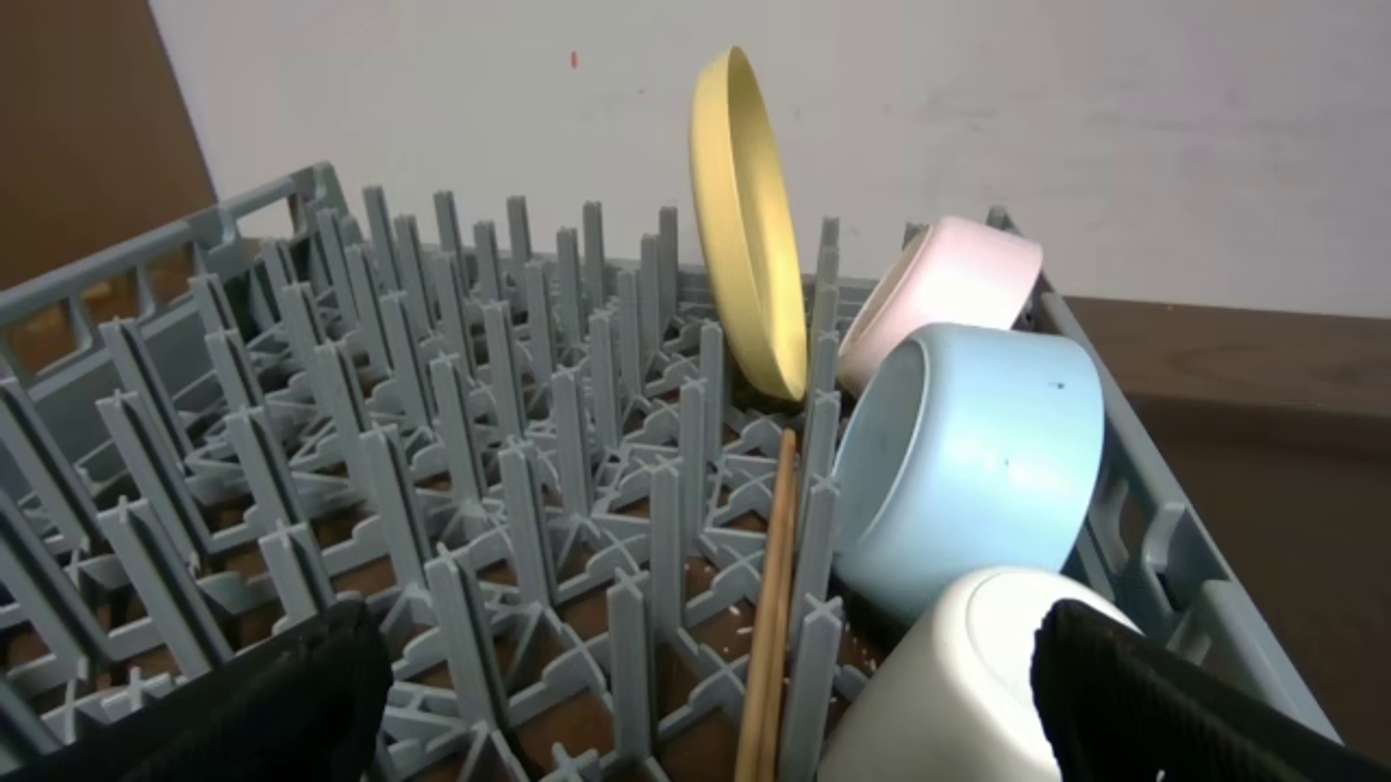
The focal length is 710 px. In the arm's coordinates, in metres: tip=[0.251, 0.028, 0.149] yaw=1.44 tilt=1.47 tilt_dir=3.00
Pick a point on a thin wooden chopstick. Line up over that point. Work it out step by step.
Thin wooden chopstick: pixel (766, 620)
Going straight down, the gripper lands: below the picture
Error right in the picture ≈ 0.029 m
Error up in the picture ≈ 0.117 m
Picture right, in the arm's axes = (cos(yaw), sin(yaw)) = (cos(1.44), sin(1.44)) = (0.130, 0.991)
Picture up, in the arm's axes = (-sin(yaw), cos(yaw)) = (-0.991, 0.130)
Move = error right * picture right + error up * picture up = 0.029 * (0.130, 0.991) + 0.117 * (-0.991, 0.130) = (-0.112, 0.044) m
Target = tip + move = (0.251, 0.028) + (-0.112, 0.044) = (0.139, 0.072) m
Distance to move = sqrt((-0.112)^2 + 0.044^2) = 0.120 m
Lined up before the move (within 0.02 m)? 0.120 >= 0.02, so no
